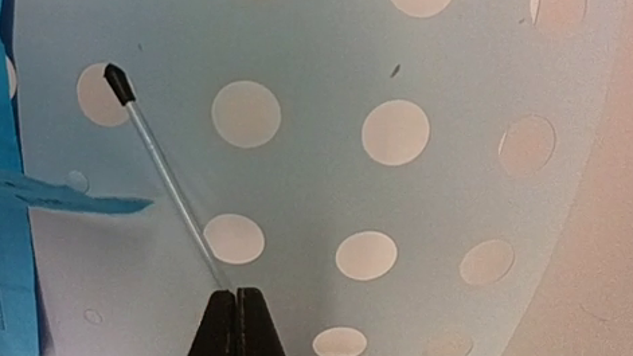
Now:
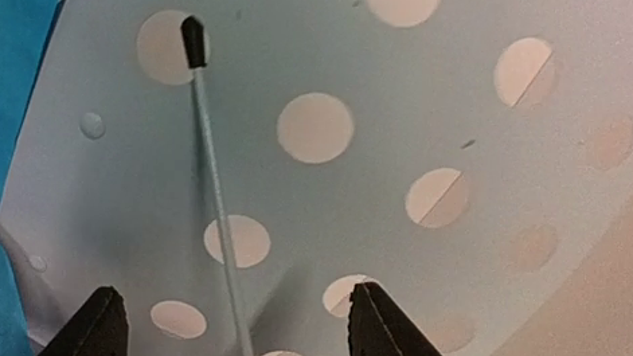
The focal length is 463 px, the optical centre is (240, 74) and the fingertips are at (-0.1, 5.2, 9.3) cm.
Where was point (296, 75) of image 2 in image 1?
[208, 76]
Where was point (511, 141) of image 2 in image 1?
[439, 50]
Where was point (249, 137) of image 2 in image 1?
[196, 144]
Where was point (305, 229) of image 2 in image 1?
[285, 206]
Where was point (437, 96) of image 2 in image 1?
[340, 39]
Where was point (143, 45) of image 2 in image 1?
[84, 101]
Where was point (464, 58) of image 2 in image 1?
out of view
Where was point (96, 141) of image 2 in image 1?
[86, 193]
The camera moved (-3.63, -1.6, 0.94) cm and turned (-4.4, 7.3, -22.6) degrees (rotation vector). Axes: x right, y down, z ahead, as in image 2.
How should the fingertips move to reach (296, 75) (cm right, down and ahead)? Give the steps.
Same point in image 1: (208, 76)
Lens distortion: small
Without the rotation = (208, 76) rotated by (4.4, -7.3, 22.6) degrees = (158, 17)
Parallax in x = 158 − 296 = -138 px
Pixels from centre = 158 − 240 = -82 px
Depth = (focal length × move right − pixels from centre × move ahead) ÷ parallax = (463 × (-3.63) − (-82) × 0.94) ÷ (-138) = (-1680.69 − (-77.08)) ÷ (-138) = -1603.61 ÷ (-138) = 11.6 cm
Right of the camera = (x − centre x) × depth ÷ focal length = (296 − 240) × 11.6 ÷ 463 = 1.4 cm
Down from the camera = (y − centre y) × depth ÷ focal length = (75 − 74) × 11.6 ÷ 463 = 0.0 cm
Offset = (right, down, depth) − fingertips = (1.4, 0.0, 11.6) − (-0.1, 5.2, 9.3) = (1.5, -5.2, 2.3) cm
Between the fingers? no
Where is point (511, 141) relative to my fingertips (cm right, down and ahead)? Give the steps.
Same point in image 1: (439, 50)
Lens distortion: too large to triangulate
Depth ≈ 11.3 cm
Right of the camera ≈ 7.5 cm
Down from the camera ≈ 1.9 cm
Offset = (right, down, depth) − fingertips = (7.5, 1.9, 11.3) − (-0.1, 5.2, 9.3) = (7.6, -3.3, 2.0) cm
Between the fingers? no
